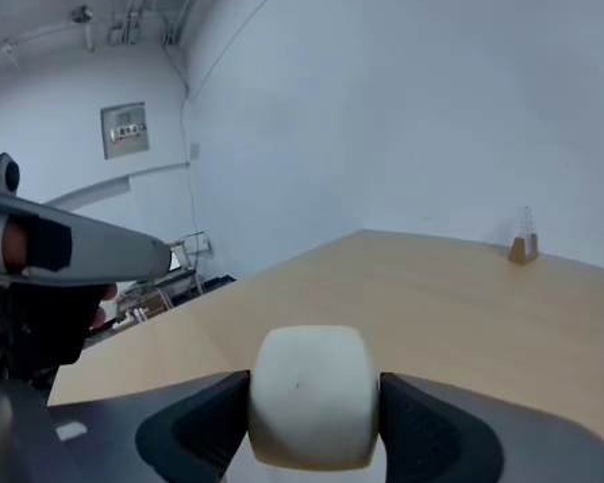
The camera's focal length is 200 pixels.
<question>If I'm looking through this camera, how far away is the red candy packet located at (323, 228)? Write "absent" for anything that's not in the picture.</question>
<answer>absent</answer>
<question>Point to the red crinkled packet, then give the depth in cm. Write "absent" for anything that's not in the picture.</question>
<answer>absent</answer>
